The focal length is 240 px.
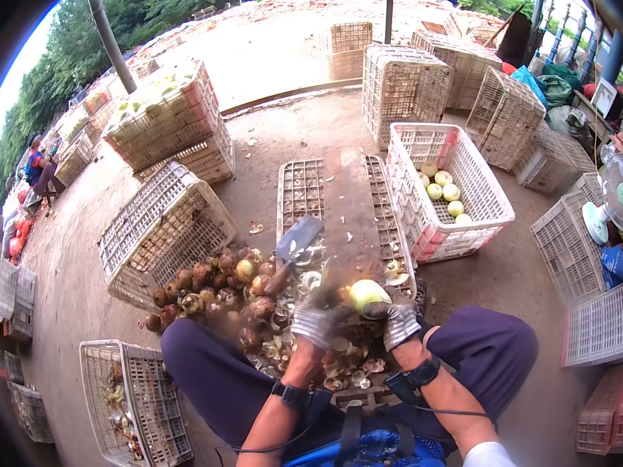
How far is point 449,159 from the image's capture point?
98.8 cm

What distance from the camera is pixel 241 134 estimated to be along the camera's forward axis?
1.343 metres

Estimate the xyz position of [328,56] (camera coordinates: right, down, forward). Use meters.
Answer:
(0.091, -1.262, 1.358)

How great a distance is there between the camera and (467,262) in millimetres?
817

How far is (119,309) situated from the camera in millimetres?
885

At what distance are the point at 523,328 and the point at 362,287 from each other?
34.3 centimetres

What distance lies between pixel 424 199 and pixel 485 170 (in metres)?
0.352

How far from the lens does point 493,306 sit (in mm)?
730

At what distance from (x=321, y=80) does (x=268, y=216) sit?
1.189 metres

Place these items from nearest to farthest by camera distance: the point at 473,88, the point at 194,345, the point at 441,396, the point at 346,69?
the point at 441,396, the point at 194,345, the point at 473,88, the point at 346,69

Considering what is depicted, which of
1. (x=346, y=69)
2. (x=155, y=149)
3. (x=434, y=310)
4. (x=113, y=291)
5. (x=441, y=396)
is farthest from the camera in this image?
(x=346, y=69)

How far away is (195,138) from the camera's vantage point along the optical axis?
92.3 centimetres

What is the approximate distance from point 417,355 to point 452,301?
55.6 cm

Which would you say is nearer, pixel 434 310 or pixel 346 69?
pixel 434 310

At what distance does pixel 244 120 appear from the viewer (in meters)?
1.405

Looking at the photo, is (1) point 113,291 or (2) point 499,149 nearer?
(1) point 113,291

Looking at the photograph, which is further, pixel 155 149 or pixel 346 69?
pixel 346 69

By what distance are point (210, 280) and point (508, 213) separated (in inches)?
43.72

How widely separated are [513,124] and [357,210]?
3.397ft

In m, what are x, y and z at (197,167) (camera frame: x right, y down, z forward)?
(-0.572, -0.333, 1.069)

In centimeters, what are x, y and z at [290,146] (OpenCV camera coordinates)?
(-12.1, -47.4, 124.8)

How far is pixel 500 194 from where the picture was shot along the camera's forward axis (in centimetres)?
66.5

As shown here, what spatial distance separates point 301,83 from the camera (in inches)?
59.52
